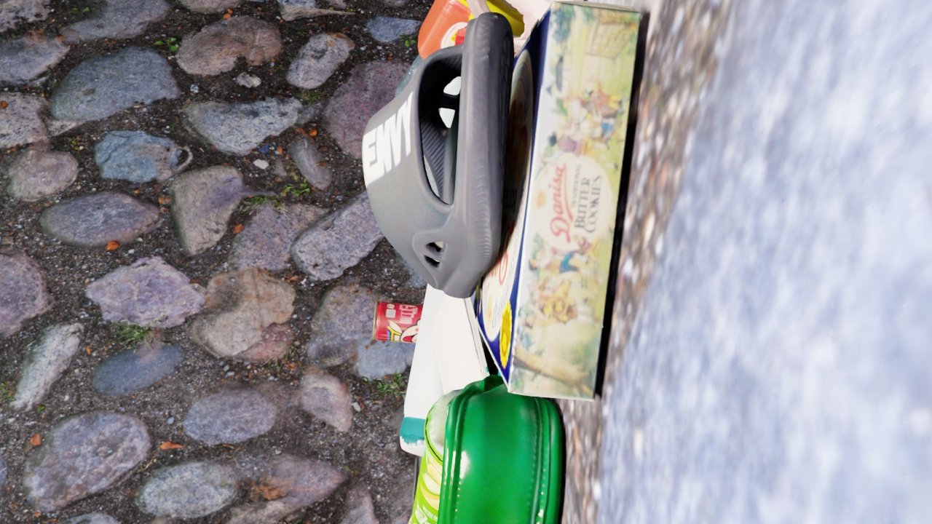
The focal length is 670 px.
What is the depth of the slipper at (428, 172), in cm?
40.8
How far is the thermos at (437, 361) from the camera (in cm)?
84.3
